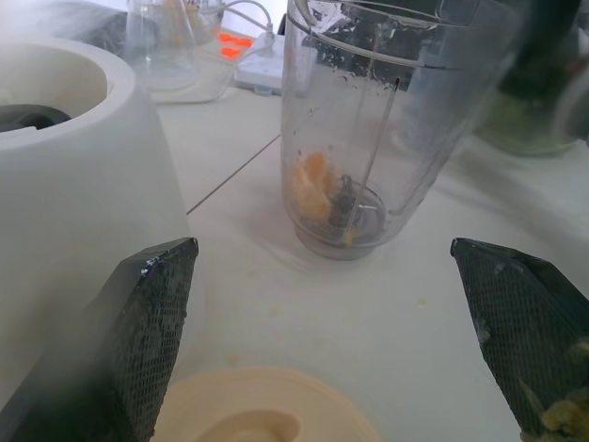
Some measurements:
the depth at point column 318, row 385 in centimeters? ~19.4 centimetres
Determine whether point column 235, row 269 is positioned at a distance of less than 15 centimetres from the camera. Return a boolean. False
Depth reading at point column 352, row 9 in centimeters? ~16.7 centimetres
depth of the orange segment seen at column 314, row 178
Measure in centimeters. ~24.3 centimetres
